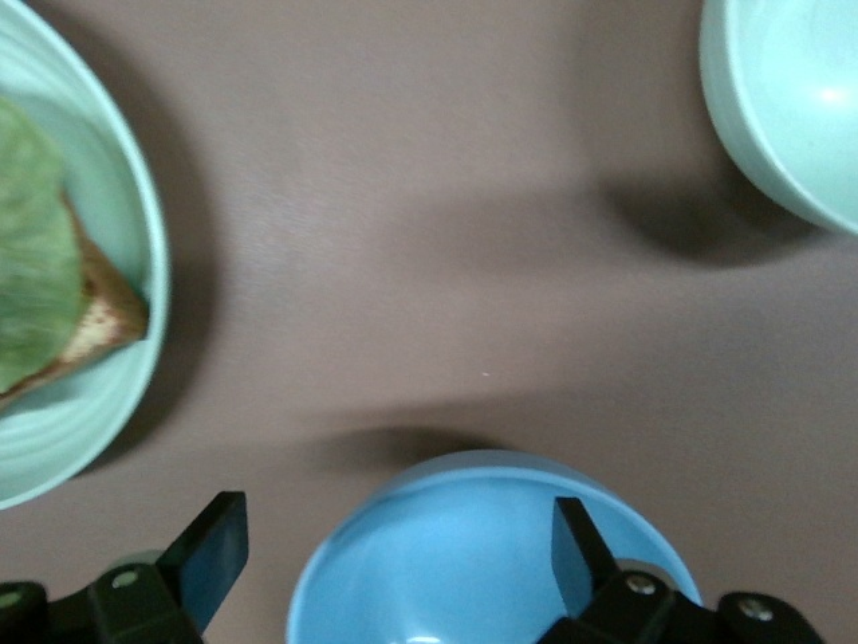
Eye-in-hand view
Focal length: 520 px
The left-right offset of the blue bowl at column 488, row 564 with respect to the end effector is 0.032 m right.
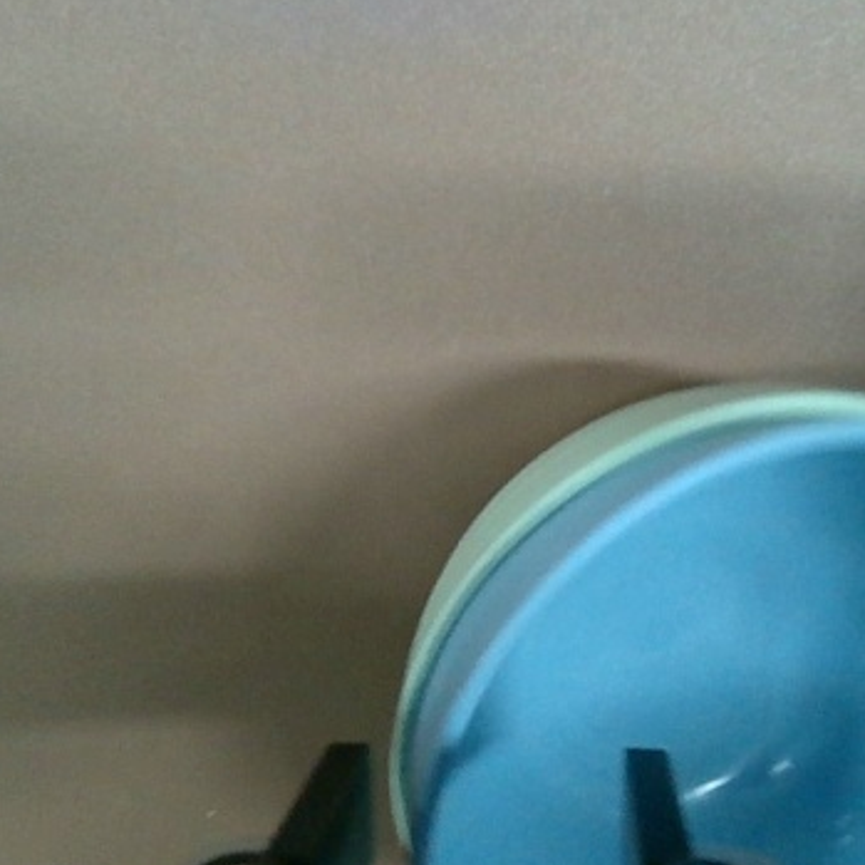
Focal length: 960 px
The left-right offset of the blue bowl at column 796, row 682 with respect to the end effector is 0.066 m right.
